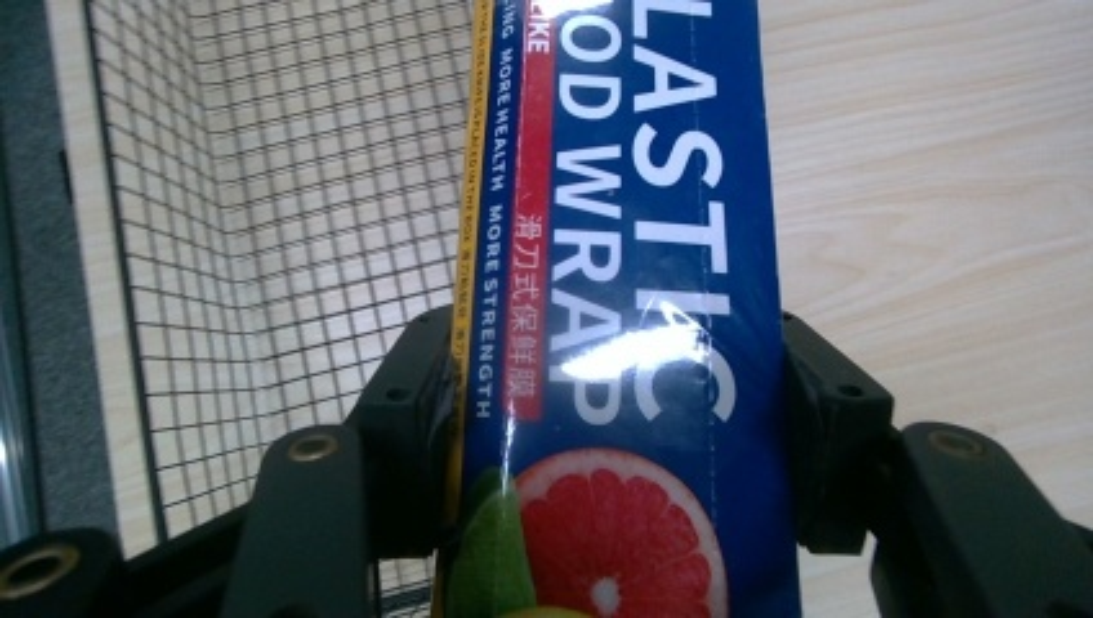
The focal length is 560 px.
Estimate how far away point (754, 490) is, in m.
0.077
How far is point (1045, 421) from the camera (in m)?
0.260
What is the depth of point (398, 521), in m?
0.075
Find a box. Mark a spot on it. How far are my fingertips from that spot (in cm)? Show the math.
Where the fingertips would meet: pixel (597, 341), depth ≈ 11.2 cm
Box: pixel (619, 482), depth ≈ 7.6 cm
Ahead = object depth - fingertip depth = 7.6 - 11.2 = -3.6 cm
Right of the fingertips ≈ 0.0 cm
Down from the fingertips ≈ 1.7 cm
Total distance = √(ahead² + right² + down²) = √((-3.6)² + 0.0² + 1.7²) = 4.0 cm
